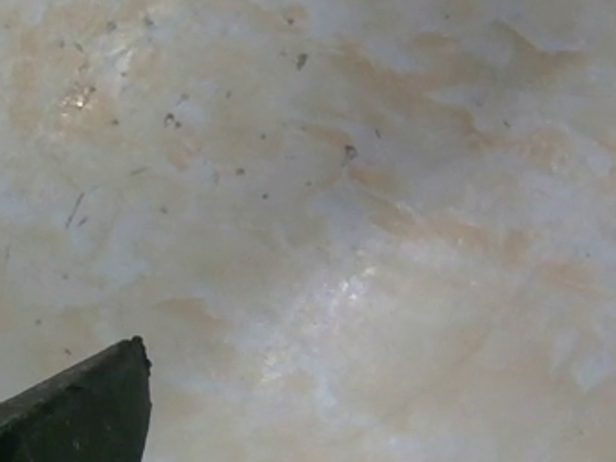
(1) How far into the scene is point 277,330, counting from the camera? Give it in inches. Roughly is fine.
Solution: It's about 10 inches away.
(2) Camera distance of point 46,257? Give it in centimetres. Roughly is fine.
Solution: I'd say 25 centimetres.
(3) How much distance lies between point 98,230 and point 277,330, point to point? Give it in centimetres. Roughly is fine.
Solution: Best guess: 6 centimetres.
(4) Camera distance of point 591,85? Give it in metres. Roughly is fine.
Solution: 0.22 metres from the camera.
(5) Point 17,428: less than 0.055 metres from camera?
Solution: No
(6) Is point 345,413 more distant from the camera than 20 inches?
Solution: No
